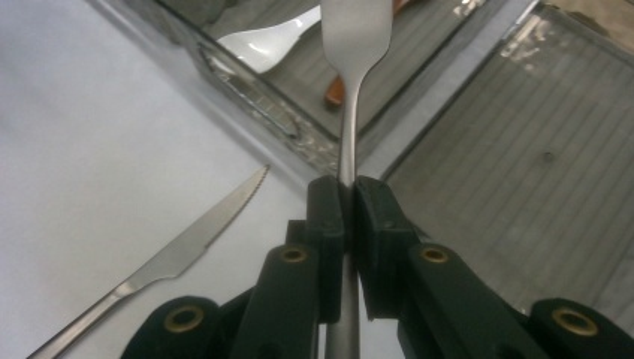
Does the point at (564, 249) fall at a range of less than 0.38 m from the camera? (Y/N)
Y
what depth is the point at (266, 133) at
(Unit: meters) Round it.
0.24 m
What's the camera's distance to the point at (322, 65), in meters? Round it.
0.26 m
Report the depth value at the point at (295, 136). (Unit: meters) Round it.
0.20 m
